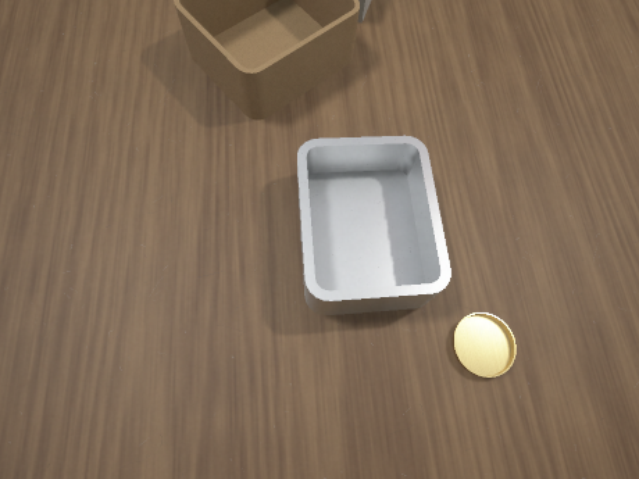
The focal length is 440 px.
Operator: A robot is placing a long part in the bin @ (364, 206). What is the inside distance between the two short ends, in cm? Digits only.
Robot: 13
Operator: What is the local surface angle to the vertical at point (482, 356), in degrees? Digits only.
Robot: 90
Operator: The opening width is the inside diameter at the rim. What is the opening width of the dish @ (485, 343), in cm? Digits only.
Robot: 5
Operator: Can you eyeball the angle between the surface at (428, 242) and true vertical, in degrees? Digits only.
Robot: 1
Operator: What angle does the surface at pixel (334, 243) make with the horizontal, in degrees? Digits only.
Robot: 0
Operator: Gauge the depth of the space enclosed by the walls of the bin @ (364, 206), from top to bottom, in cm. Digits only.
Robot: 5
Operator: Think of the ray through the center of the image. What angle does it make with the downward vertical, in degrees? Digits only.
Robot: 21
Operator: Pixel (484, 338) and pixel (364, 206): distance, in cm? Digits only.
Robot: 16
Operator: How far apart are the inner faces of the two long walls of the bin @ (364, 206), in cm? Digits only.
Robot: 10
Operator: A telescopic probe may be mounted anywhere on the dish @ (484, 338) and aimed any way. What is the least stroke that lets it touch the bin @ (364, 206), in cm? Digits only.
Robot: 3
